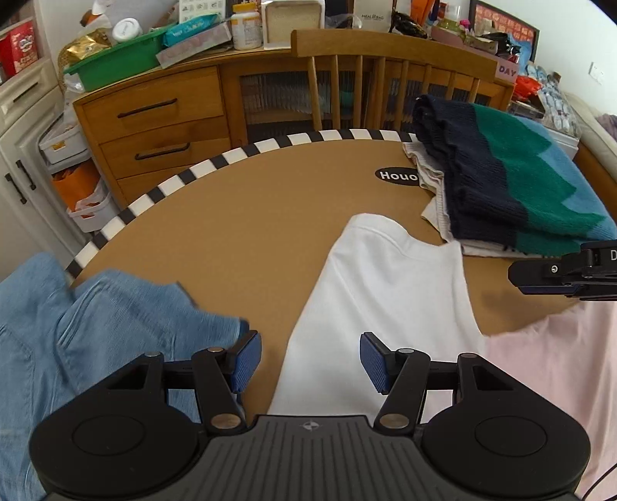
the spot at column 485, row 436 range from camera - 1.9 inches.
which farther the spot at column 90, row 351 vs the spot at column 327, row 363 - The spot at column 327, row 363.
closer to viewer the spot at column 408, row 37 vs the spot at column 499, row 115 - The spot at column 499, row 115.
